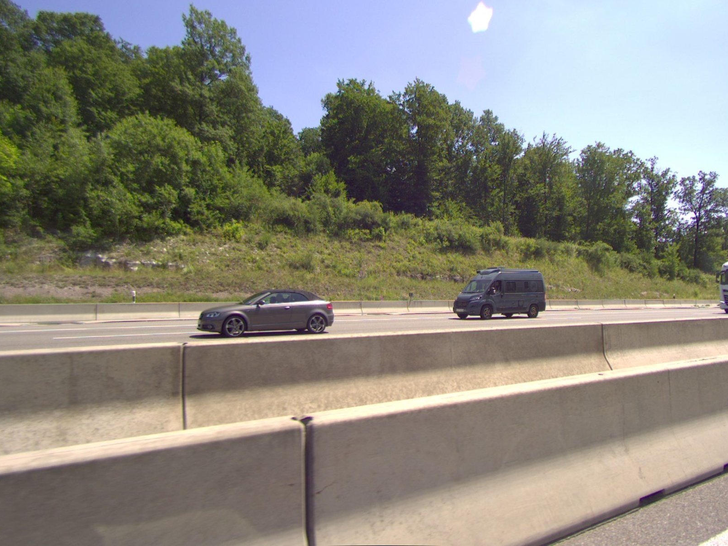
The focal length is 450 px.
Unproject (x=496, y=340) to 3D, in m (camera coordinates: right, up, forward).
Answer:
(1.76, -0.85, 5.81)

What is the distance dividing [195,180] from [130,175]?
481cm

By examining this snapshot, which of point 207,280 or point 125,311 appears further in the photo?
point 207,280

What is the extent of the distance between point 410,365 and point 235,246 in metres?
30.1

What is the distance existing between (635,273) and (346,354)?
197 feet

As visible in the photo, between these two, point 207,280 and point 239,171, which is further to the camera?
point 239,171

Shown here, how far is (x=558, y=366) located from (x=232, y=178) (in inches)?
1373

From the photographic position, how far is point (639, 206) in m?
75.5

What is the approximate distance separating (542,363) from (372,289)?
91.0ft

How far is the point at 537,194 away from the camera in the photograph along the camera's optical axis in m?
63.6

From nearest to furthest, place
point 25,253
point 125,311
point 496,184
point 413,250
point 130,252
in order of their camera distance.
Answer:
point 125,311, point 25,253, point 130,252, point 413,250, point 496,184

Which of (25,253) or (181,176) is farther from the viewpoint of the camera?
(181,176)

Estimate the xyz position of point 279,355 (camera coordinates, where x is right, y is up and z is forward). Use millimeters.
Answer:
(-825, -771, 4426)

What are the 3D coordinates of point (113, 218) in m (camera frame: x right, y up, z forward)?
(-15.82, 3.31, 29.25)

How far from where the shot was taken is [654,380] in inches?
133

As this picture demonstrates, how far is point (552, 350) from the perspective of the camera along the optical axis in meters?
6.29

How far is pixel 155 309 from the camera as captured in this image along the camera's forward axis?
22.7 m

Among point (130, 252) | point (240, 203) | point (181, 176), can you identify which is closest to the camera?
point (130, 252)

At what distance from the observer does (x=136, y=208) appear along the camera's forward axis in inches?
1191

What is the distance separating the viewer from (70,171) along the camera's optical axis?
29.0 m

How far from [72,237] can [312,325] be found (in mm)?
21117

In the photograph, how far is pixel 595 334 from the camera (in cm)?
676

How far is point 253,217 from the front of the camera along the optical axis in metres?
37.4
